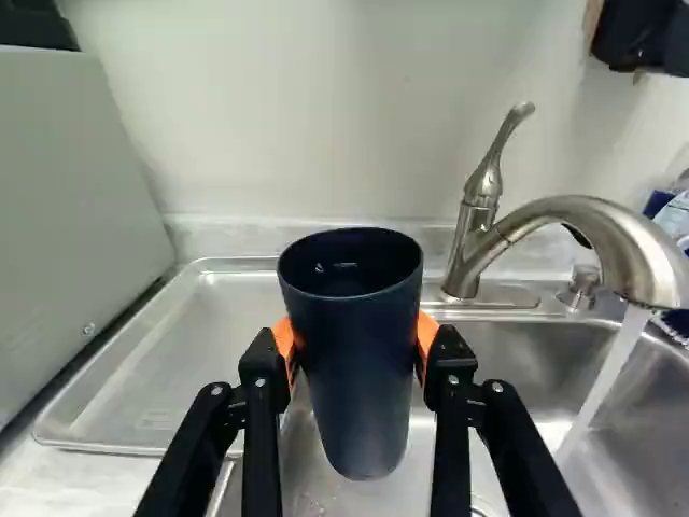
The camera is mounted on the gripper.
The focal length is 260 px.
**Question:** Less than 80 mm between the lens and the faucet at (603, 242)? True or false?
**Answer:** false

**Question:** How far does the camera sit from the metal tray at (163, 378)?
**Answer:** around 299 mm

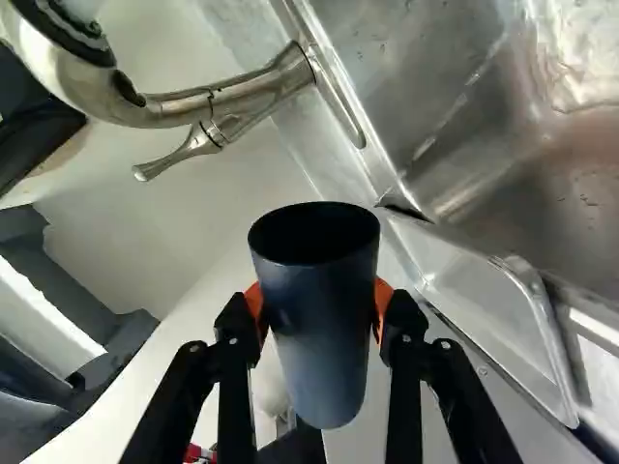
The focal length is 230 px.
**Question:** Less than 900 mm between the lens and pixel (182, 217)? True or false?
**Answer:** true

**Question:** How far does the camera sit from the faucet at (233, 100)?
**Answer:** around 257 mm

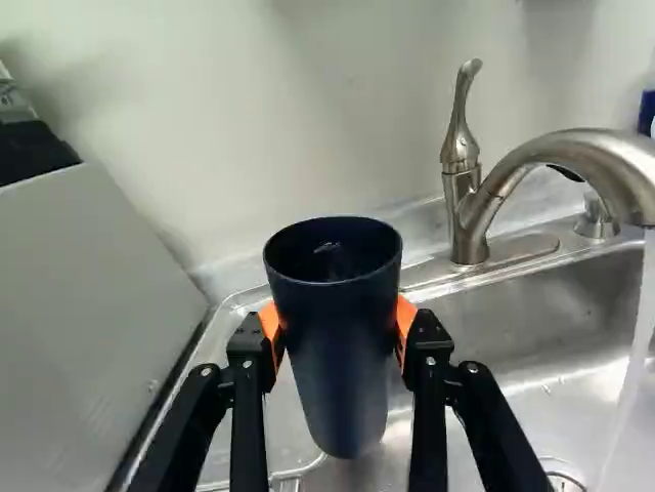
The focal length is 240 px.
**Question:** Less than 200 mm between the lens and pixel (569, 320)? True or false?
**Answer:** false

**Question:** How far does the camera sit from the faucet at (558, 153)?
**Answer:** around 180 mm

